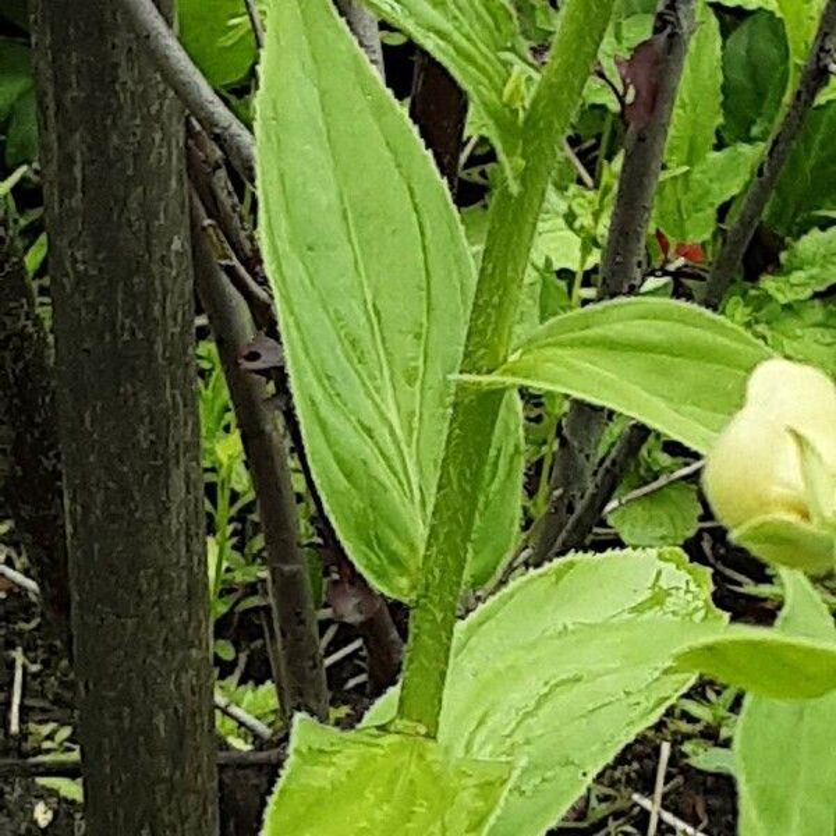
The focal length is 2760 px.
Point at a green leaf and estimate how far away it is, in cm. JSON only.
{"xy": [643, 365], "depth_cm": 72.4}
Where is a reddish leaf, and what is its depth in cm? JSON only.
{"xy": [643, 78], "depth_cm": 94.0}
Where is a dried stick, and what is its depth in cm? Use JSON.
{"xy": [266, 484], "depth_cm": 105.6}
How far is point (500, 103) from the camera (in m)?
0.701
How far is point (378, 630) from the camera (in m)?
1.058
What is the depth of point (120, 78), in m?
0.889
